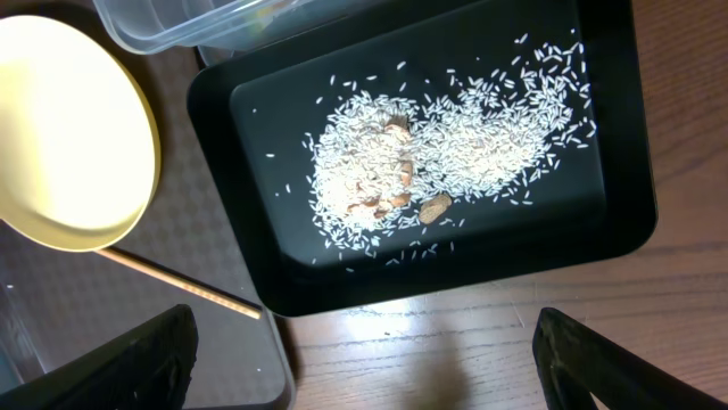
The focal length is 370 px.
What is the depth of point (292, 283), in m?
0.31
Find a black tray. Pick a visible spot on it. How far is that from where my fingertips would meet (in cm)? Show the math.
Where the fingertips would meet: pixel (359, 339), depth ~ 9.5 cm
Black tray: pixel (587, 222), depth ~ 26.3 cm
Ahead = object depth - fingertip depth = 26.3 - 9.5 = 16.8 cm
Right of the fingertips ~ 16.3 cm
Down from the fingertips ~ -2.1 cm
Distance = sqrt(ahead**2 + right**2 + down**2) = sqrt(16.8**2 + 16.3**2 + (-2.1)**2) = 23.5 cm
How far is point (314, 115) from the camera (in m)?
0.27
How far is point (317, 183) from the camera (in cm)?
28.6
